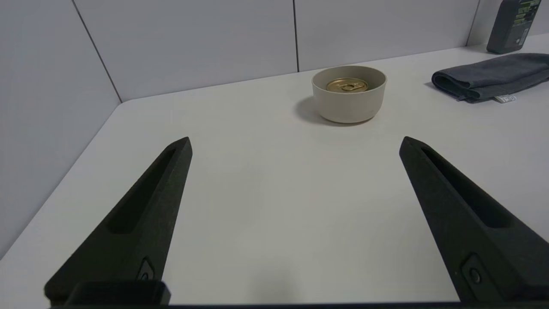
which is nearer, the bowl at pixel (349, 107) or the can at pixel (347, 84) the bowl
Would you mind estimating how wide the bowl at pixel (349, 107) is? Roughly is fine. 0.10 m
